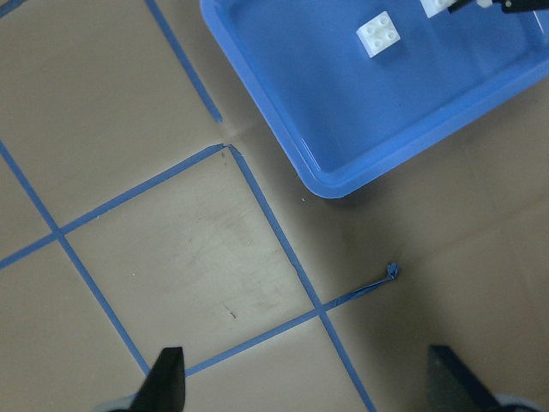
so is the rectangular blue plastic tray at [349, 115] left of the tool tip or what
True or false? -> False
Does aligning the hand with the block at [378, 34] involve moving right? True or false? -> True
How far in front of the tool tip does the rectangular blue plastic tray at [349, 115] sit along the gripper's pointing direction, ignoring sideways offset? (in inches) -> 12.3 inches from the fingertips.
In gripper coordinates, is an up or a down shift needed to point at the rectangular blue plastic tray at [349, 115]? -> The gripper should go up.
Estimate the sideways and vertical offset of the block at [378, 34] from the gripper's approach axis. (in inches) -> The gripper should go 3.7 inches right and 8.2 inches up.
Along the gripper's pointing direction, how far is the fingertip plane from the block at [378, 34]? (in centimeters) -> About 28.6 centimeters along the axis.
